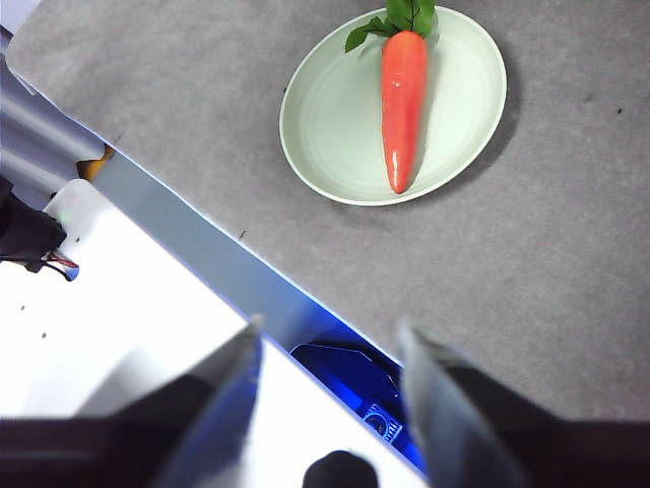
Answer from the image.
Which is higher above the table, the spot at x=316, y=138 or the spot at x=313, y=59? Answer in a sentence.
It's the spot at x=313, y=59.
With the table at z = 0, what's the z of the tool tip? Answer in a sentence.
The drop is 22.3 cm.
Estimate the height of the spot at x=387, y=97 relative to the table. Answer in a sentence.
It's 3.0 cm up.
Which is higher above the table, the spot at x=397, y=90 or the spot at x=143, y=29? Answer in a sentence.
The spot at x=397, y=90 is higher.
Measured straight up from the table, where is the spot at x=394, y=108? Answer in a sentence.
It's 3.0 cm up.
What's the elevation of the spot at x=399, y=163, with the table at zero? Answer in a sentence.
It's 2.1 cm up.
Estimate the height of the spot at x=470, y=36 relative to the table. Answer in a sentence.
Its height is 2.0 cm.
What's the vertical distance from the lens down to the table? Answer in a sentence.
It's 35.0 cm up.
